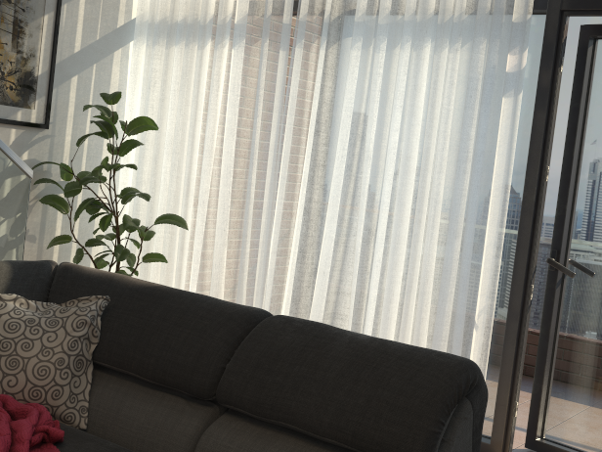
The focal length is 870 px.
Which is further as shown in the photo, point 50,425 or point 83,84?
point 83,84

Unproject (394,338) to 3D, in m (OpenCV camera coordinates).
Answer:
(0.43, 0.52, 4.00)

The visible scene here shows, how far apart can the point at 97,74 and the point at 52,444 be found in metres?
2.98

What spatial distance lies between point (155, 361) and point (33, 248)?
94.2 inches

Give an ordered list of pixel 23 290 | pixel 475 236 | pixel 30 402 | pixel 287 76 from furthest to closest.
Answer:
pixel 287 76
pixel 475 236
pixel 23 290
pixel 30 402

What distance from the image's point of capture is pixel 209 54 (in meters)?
4.66

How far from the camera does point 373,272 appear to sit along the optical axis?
4.00 meters

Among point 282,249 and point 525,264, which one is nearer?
point 525,264

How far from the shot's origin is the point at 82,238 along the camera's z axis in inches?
193

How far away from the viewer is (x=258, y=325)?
8.03 feet

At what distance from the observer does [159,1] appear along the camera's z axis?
15.6 ft

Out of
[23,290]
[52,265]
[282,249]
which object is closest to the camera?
[23,290]

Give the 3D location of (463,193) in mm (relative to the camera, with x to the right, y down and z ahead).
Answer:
(706, -142, 3755)

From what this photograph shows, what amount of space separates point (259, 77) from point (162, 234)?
1.04 meters

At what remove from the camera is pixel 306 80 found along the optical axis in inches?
167

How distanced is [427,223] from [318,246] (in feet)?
2.16

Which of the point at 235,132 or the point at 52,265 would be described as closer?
the point at 52,265

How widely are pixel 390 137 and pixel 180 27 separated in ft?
4.74

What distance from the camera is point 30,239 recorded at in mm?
4610

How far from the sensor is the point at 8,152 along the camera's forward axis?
10.0 feet

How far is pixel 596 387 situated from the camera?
151 inches

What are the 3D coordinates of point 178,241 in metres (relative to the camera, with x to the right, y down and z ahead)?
(-0.67, 0.08, 4.76)

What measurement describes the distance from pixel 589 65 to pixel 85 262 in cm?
289
